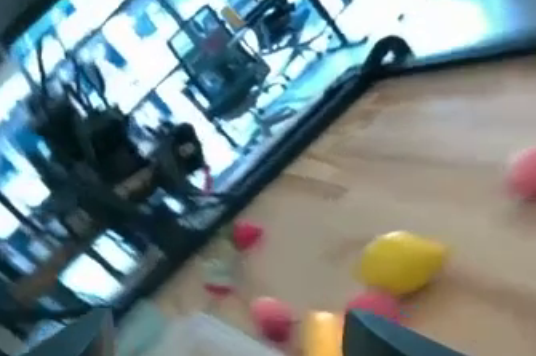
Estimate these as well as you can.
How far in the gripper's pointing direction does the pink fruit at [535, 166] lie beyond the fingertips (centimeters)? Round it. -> 23 cm more.
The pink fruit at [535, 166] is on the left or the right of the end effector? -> My answer: right.
